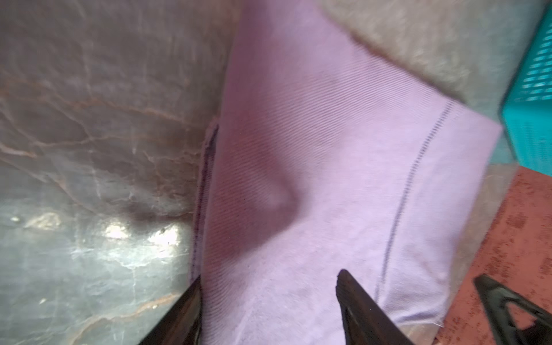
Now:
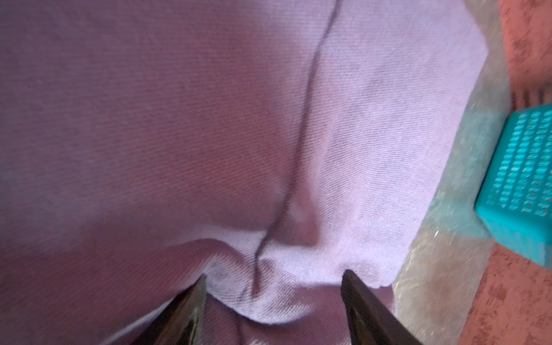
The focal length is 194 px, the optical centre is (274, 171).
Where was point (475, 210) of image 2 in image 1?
[502, 115]
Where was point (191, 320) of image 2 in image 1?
on the gripper
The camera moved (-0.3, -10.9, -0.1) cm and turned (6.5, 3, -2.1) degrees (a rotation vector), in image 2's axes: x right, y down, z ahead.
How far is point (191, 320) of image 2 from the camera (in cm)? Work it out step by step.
In image 1: it moves with the camera, so can't triangulate
Depth by eye ≈ 8.0 cm
